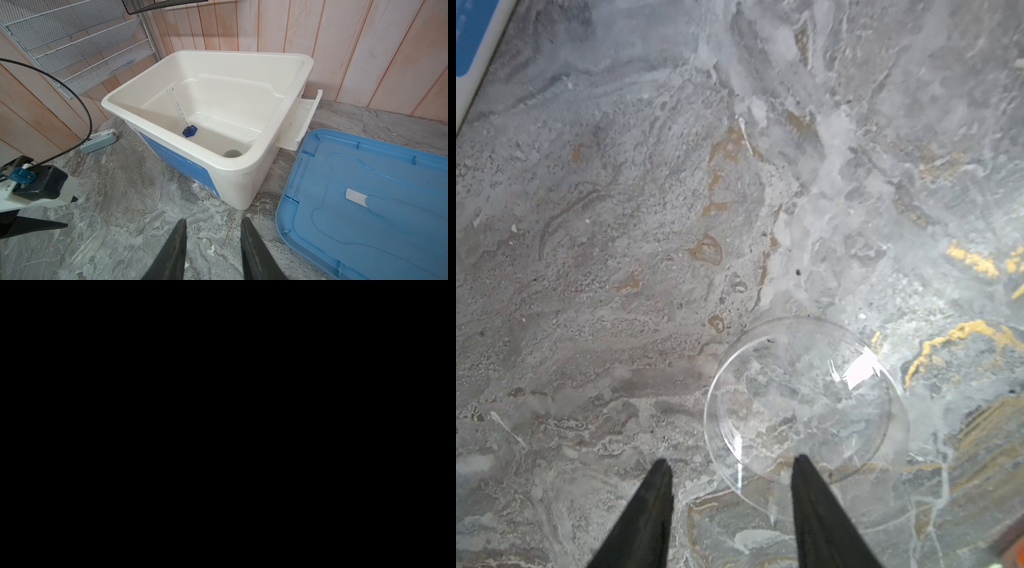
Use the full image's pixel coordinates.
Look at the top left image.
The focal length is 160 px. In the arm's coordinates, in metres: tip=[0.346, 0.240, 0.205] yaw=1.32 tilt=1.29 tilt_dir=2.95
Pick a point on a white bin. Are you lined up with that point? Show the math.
White bin: at (193, 155)
Where the gripper would land if lowered vertically: (239, 276)
Error right in the image ≈ -0.023 m
Error up in the image ≈ 0.073 m
Image right, in the arm's axes = (cos(yaw), sin(yaw)) = (cos(1.32), sin(1.32)) = (0.248, 0.969)
Image up, in the arm's axes = (-sin(yaw), cos(yaw)) = (-0.969, 0.248)
Move = error right × image right + error up × image up = -0.023 × (0.248, 0.969) + 0.073 × (-0.969, 0.248) = (-0.076, -0.004) m
Target = tip + move = (0.346, 0.240) + (-0.076, -0.004) = (0.270, 0.236) m
Length of the move = √((-0.076)² + (-0.004)²) = 0.076 m
Lined up (within 0.02 m)? 0.076 ≥ 0.02, so no
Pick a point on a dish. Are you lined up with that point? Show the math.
Dish: at (82, 237)
Where the gripper would land if lowered vertically: (239, 276)
Error right in the image ≈ -0.306 m
Error up in the image ≈ 0.067 m
Image right, in the arm's axes = (cos(yaw), sin(yaw)) = (cos(1.32), sin(1.32)) = (0.248, 0.969)
Image up, in the arm's axes = (-sin(yaw), cos(yaw)) = (-0.969, 0.248)
Move = error right × image right + error up × image up = -0.306 × (0.248, 0.969) + 0.067 × (-0.969, 0.248) = (-0.141, -0.280) m
Target = tip + move = (0.346, 0.240) + (-0.141, -0.280) = (0.205, -0.040) m
Length of the move = √((-0.141)² + (-0.280)²) = 0.313 m
Lined up (within 0.02 m)? 0.313 ≥ 0.02, so no
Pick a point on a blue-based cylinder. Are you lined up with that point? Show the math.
Blue-based cylinder: at (180, 111)
Where the gripper would land if lowered vertically: (239, 276)
Error right in the image ≈ -0.123 m
Error up in the image ≈ 0.350 m
Image right, in the arm's axes = (cos(yaw), sin(yaw)) = (cos(1.32), sin(1.32)) = (0.248, 0.969)
Image up, in the arm's axes = (-sin(yaw), cos(yaw)) = (-0.969, 0.248)
Move = error right × image right + error up × image up = -0.123 × (0.248, 0.969) + 0.350 × (-0.969, 0.248) = (-0.370, -0.032) m
Target = tip + move = (0.346, 0.240) + (-0.370, -0.032) = (-0.024, 0.208) m
Length of the move = √((-0.370)² + (-0.032)²) = 0.371 m
Lined up (within 0.02 m)? 0.371 ≥ 0.02, so no
